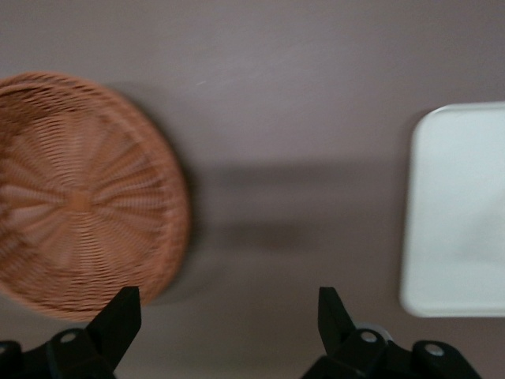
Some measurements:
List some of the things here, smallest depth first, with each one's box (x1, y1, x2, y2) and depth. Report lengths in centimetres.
1. white plastic tray: [401, 103, 505, 317]; 38.0 cm
2. brown wicker basket: [0, 73, 189, 321]; 38.3 cm

